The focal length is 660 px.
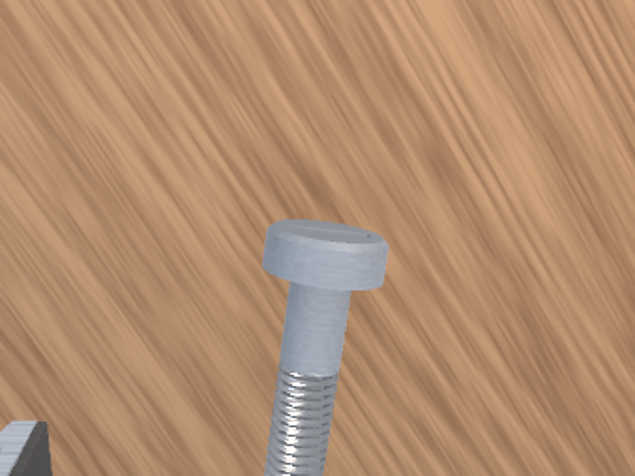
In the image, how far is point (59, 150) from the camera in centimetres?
12.5

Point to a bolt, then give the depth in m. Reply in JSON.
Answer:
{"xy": [313, 342], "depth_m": 0.121}

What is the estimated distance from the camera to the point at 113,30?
0.122 meters

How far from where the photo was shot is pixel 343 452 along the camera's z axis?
5.73 inches

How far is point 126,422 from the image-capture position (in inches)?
5.45

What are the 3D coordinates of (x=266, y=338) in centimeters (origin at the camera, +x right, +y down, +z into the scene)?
(-1.1, 2.1, 13.8)

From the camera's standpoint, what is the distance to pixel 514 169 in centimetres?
13.7

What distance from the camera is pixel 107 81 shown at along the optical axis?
12.4 centimetres

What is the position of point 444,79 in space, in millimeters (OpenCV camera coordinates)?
(25, -31, 132)

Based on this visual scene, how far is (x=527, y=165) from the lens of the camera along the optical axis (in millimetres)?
137

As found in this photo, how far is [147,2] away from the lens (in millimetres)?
122

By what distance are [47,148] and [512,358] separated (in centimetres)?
10.5

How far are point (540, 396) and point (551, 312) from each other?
1.9cm

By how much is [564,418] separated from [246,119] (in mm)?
94
